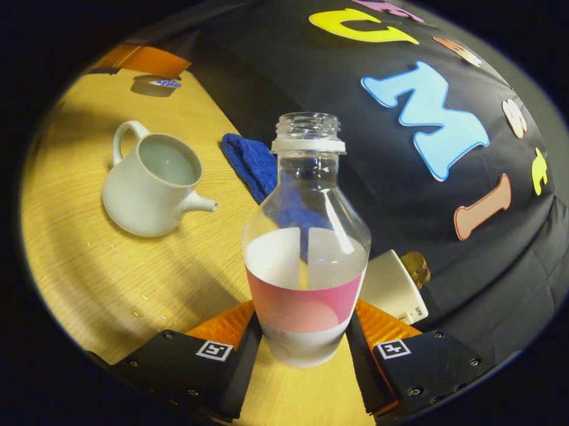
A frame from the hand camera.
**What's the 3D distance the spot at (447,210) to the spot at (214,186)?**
54.2 cm.

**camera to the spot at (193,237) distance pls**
19.6 cm.

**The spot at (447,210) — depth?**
35.4 cm.

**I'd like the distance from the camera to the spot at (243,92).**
38.5 cm.

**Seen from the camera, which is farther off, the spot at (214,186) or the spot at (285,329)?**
The spot at (214,186).

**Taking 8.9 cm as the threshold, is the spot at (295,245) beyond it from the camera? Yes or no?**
No.

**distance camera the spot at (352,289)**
7.3 cm.

